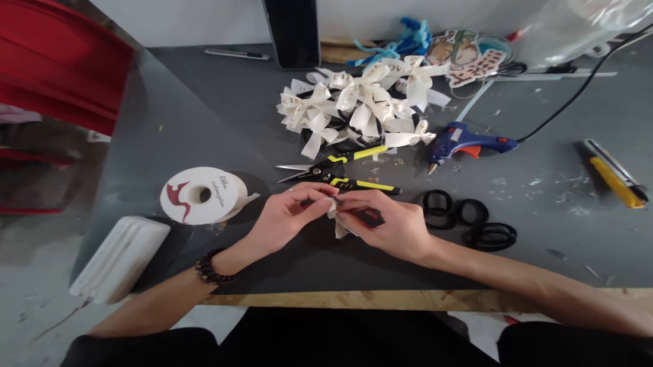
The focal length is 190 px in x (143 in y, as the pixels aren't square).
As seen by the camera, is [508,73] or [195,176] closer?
[195,176]

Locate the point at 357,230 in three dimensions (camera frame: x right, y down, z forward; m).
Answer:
(0.039, 0.078, 0.231)

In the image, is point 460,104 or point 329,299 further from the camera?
point 460,104

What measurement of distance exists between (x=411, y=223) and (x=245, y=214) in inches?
9.65

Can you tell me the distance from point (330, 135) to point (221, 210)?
0.222 m

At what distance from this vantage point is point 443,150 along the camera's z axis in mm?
290

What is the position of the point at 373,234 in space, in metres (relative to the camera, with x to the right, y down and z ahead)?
(0.056, 0.080, 0.220)

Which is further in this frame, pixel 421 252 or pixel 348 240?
pixel 348 240

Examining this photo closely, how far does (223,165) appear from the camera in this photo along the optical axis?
1.062 feet

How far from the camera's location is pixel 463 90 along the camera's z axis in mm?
337

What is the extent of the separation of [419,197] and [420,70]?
0.822 ft

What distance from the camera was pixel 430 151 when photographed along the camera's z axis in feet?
0.997

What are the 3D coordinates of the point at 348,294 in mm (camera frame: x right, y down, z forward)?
(33, 217, 270)

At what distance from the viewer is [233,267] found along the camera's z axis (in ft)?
0.751

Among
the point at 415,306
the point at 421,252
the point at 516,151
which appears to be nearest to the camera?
the point at 421,252

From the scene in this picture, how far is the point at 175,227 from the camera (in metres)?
0.302

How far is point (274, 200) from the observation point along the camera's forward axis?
24.1 cm

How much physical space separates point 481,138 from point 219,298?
0.519 m

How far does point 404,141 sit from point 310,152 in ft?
0.487

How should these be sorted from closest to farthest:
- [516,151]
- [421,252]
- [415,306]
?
1. [421,252]
2. [415,306]
3. [516,151]

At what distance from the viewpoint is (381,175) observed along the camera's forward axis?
30.8cm

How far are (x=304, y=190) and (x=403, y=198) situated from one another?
0.163 metres

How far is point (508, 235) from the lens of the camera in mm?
267
